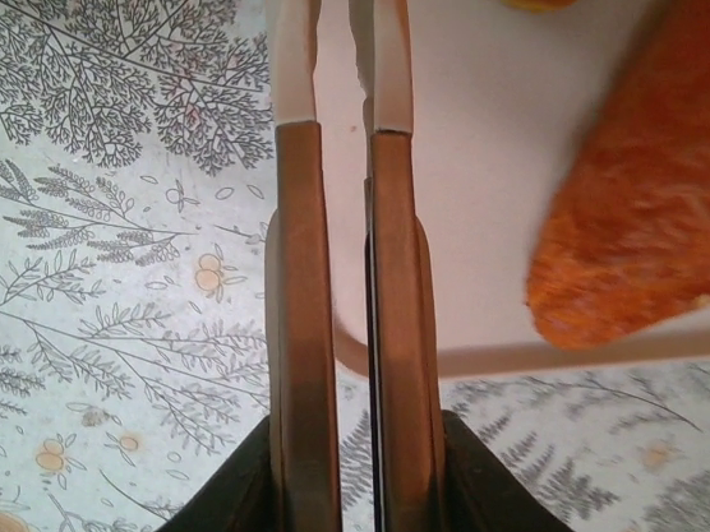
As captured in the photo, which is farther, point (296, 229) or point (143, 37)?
point (143, 37)

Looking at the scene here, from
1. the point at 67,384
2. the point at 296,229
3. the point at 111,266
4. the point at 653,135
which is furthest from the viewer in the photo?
the point at 67,384

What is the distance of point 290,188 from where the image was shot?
3.13 inches

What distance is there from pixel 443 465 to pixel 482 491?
13mm

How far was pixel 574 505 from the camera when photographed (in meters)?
0.251

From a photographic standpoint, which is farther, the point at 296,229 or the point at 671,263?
the point at 671,263

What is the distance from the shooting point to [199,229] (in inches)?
7.77

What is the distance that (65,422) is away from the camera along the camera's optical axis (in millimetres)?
231

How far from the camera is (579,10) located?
0.551 feet

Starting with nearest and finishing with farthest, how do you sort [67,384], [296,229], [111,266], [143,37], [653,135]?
1. [296,229]
2. [653,135]
3. [143,37]
4. [111,266]
5. [67,384]

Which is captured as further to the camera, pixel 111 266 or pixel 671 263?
pixel 111 266

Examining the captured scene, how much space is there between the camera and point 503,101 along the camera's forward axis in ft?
0.584

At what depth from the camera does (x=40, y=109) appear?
0.180 metres

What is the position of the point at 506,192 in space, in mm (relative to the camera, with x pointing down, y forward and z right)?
(-28, 190, 58)

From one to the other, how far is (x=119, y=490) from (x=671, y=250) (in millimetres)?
263

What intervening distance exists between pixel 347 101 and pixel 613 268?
0.106 meters

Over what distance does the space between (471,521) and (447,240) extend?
143 mm

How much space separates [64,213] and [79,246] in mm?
14

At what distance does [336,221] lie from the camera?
0.635ft

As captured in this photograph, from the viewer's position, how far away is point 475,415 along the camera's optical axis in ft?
0.757

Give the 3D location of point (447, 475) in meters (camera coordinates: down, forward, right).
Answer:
(0.031, 0.074, 0.014)

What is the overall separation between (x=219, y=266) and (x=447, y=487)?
0.491ft

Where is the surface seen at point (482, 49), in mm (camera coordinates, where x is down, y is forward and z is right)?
(-75, 172, 44)
